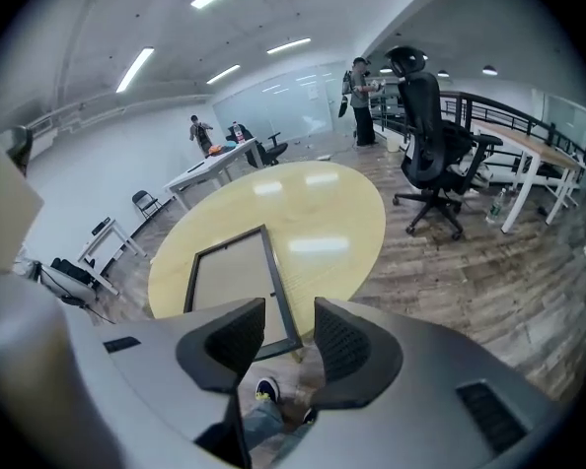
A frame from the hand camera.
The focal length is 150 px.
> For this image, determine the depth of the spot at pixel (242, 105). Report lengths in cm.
It's about 418.7cm away.
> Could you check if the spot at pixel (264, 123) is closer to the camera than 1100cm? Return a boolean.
True
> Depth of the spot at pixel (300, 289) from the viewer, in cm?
It's about 18.3cm away.
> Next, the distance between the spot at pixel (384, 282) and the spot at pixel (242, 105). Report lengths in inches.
The distance is about 254.8in.
